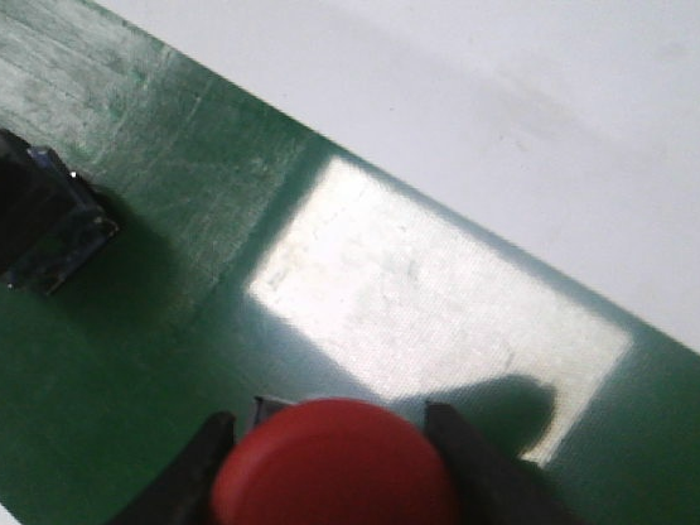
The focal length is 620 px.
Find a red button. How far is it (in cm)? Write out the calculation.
Location: (336, 501)
Endpoints: (211, 502), (457, 502)
Span in the image = 457 - 211 = 246 px
True span ≈ 3.5 cm
Depth = focal length * true span / span in the image = 620 * 3.5 / 246 = 8.8 cm
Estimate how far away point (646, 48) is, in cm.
24.8
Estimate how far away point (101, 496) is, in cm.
18.4
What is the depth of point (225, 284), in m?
0.188
